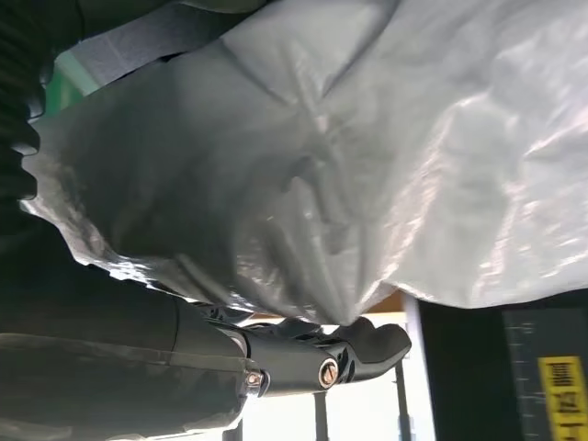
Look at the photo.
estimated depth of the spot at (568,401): 22.4 cm
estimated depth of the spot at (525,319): 24.0 cm
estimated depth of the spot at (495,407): 22.8 cm
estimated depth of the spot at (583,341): 23.3 cm
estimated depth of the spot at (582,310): 23.8 cm
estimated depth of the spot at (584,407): 22.2 cm
